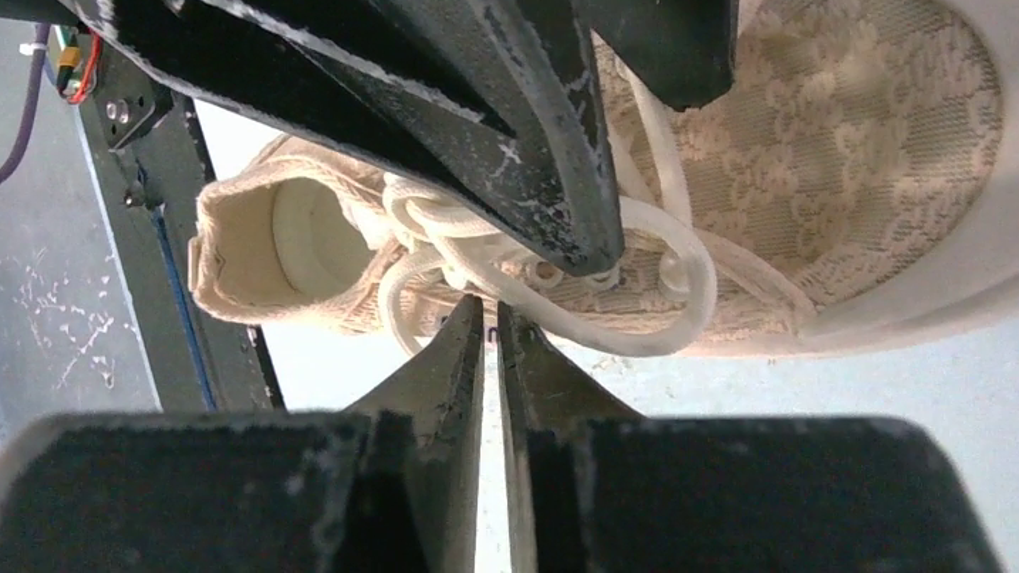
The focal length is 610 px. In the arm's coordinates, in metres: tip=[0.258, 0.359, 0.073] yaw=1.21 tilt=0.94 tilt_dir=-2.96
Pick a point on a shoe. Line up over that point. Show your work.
Shoe: pixel (864, 232)
Going straight down, the gripper lands at: (604, 267)
Offset right in the image ~ 0.077 m
Offset up in the image ~ 0.020 m
Image right, in the arm's axes = (cos(yaw), sin(yaw)) = (cos(1.21), sin(1.21)) = (0.353, 0.936)
Image up, in the arm's axes = (-sin(yaw), cos(yaw)) = (-0.936, 0.353)
Move = offset right * image right + offset up * image up = 0.077 * (0.353, 0.936) + 0.020 * (-0.936, 0.353) = (0.008, 0.079) m
Target = tip + move = (0.258, 0.359) + (0.008, 0.079) = (0.266, 0.438) m
Distance to move = sqrt(0.008**2 + 0.079**2) = 0.079 m
Already lined up (within 0.02 m)? 0.079 >= 0.02, so no
